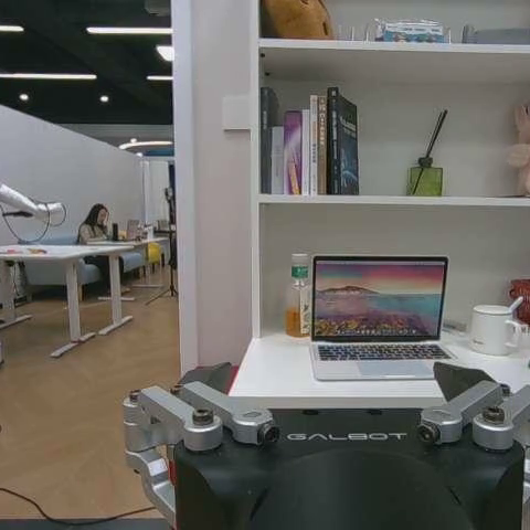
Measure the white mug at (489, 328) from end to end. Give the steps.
Real span ≈ 9.8 cm
Opposite edges: (472, 327), (522, 332)
Span in pixels = √((522 - 472)² + (332 - 327)²) = 50 px
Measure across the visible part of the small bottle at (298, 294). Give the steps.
Real span ≈ 19.2 cm
Opposite edges: (298, 254), (298, 336)
Span in pixels = 336 - 254 = 82 px
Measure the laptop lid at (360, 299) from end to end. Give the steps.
Real span ≈ 28.2 cm
Opposite edges: (313, 299), (443, 299)
Span in pixels = 443 - 313 = 130 px
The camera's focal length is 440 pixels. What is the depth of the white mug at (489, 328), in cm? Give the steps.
Depth = focal length × real span / span in pixels = 440 × 9.8 / 50 = 86.2 cm
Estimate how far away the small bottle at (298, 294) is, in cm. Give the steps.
Depth = focal length × real span / span in pixels = 440 × 19.2 / 82 = 103.0 cm
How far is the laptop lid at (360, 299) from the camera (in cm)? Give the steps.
Depth = focal length × real span / span in pixels = 440 × 28.2 / 130 = 95.4 cm
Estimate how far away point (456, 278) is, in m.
1.23
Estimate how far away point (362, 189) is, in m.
1.19
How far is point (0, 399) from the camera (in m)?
2.37
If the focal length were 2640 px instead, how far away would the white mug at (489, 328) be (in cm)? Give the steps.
Depth = focal length × real span / span in pixels = 2640 × 9.8 / 50 = 517.4 cm
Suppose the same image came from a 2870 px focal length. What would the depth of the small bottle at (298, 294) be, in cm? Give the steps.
Depth = focal length × real span / span in pixels = 2870 × 19.2 / 82 = 672.0 cm
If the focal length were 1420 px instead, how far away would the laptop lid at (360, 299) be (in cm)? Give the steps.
Depth = focal length × real span / span in pixels = 1420 × 28.2 / 130 = 308.0 cm
